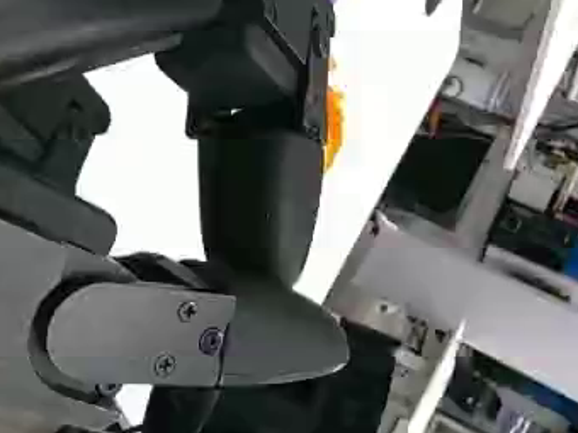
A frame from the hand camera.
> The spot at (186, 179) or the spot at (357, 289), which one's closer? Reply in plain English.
Comparing how far the spot at (357, 289) and the spot at (186, 179) are from the camera, the nearer is the spot at (186, 179).
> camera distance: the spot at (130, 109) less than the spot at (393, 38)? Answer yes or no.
yes
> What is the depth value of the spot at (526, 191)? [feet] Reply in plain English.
The image puts the spot at (526, 191) at a depth of 15.5ft.
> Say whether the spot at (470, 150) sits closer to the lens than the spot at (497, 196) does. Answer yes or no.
yes
